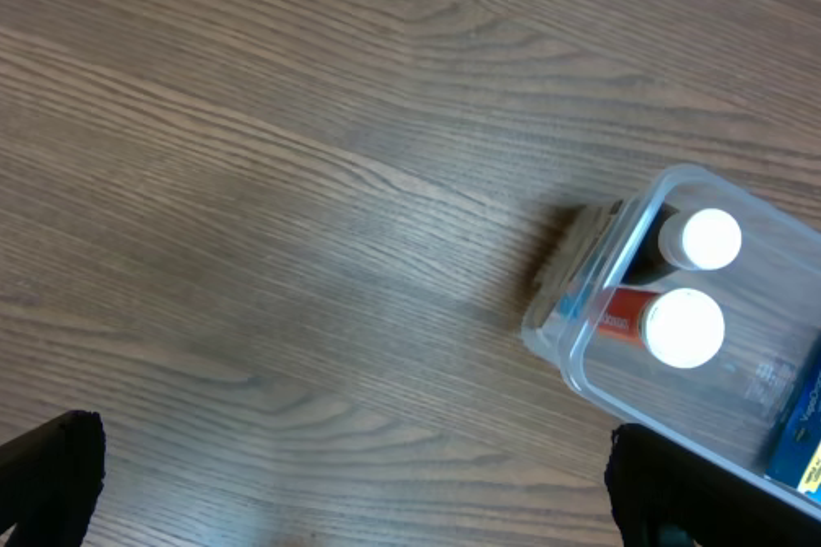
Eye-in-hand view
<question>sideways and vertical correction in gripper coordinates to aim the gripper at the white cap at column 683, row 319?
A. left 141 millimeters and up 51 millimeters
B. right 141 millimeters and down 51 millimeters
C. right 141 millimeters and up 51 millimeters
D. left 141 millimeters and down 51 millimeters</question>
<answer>B</answer>
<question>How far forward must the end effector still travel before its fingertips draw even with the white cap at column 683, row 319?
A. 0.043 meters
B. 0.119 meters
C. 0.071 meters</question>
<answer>B</answer>
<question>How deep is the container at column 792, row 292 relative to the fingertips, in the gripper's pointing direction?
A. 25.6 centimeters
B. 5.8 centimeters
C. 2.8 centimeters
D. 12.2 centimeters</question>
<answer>A</answer>
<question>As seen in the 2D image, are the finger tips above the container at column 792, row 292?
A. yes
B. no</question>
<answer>B</answer>
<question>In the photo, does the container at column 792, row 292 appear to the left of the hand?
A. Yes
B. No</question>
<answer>B</answer>
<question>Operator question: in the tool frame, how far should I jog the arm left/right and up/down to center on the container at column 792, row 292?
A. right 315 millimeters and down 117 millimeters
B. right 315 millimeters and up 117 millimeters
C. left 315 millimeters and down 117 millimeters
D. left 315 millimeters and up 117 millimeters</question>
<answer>A</answer>
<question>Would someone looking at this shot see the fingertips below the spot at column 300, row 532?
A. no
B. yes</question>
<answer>A</answer>
